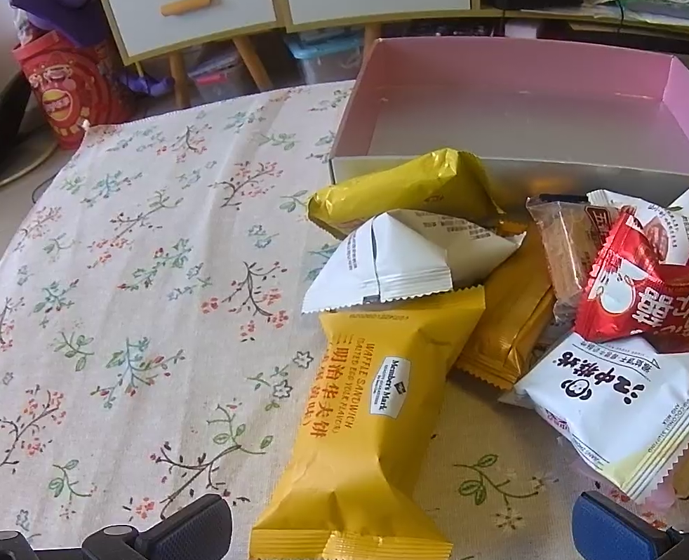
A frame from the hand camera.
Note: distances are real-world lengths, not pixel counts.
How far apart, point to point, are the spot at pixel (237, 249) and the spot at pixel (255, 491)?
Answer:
I get 15.7 centimetres.
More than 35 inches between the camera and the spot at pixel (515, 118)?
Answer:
No.
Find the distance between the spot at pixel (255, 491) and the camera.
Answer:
That's 20.2 centimetres.
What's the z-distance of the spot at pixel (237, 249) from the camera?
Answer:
The depth is 31.5 centimetres.
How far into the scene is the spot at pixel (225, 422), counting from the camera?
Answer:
Looks like 22.9 centimetres.
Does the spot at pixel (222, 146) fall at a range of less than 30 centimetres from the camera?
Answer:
No.
